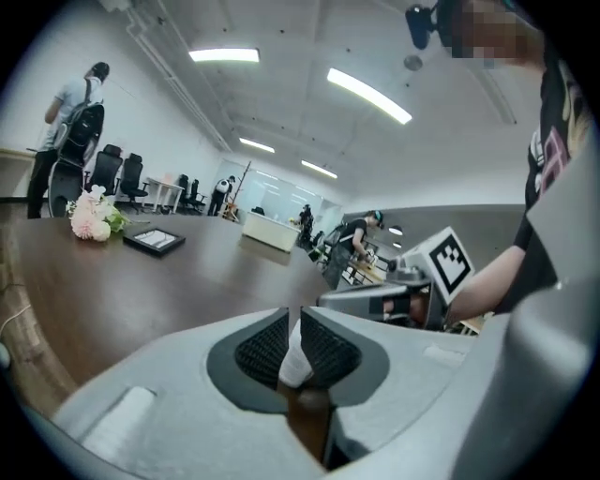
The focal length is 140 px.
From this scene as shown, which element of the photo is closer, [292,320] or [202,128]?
[292,320]

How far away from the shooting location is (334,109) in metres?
2.475

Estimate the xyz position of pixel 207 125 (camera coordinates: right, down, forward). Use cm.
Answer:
(-259.4, -326.2, 303.1)

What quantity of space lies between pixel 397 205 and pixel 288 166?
390.6 cm

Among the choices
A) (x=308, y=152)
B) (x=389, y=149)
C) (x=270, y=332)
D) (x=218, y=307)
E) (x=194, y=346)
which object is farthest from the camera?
(x=308, y=152)

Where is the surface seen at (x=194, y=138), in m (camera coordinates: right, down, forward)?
(-2.982, -2.891, 3.055)

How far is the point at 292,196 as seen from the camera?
16.671ft

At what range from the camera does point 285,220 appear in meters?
5.093

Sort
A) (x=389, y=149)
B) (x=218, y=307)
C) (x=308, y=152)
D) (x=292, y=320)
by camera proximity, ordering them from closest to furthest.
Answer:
(x=218, y=307) < (x=292, y=320) < (x=389, y=149) < (x=308, y=152)

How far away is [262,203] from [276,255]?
15.327ft

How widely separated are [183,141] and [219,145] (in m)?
1.829

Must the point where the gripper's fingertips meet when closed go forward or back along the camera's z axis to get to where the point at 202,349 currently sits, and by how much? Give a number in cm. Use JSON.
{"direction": "back", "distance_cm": 6.1}

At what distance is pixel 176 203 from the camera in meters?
3.158

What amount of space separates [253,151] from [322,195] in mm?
3165

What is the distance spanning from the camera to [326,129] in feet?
10.732

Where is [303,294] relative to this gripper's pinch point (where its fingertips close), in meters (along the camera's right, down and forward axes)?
(0.008, 0.107, 0.272)

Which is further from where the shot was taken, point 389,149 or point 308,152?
point 308,152

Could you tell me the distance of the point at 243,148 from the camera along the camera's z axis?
187.66 inches

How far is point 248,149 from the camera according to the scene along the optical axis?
4.787 meters

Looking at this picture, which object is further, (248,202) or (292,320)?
(248,202)

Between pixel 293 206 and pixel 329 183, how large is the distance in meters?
1.643

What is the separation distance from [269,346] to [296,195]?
17.299ft

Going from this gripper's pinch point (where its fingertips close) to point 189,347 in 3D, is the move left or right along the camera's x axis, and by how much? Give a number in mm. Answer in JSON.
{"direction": "left", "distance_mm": 59}

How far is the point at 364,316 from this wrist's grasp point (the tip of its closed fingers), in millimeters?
76

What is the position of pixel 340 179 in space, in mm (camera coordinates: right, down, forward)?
(1660, -2247, 5093)

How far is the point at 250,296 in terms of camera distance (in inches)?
10.99

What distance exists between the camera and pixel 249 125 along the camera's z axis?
3.985 metres
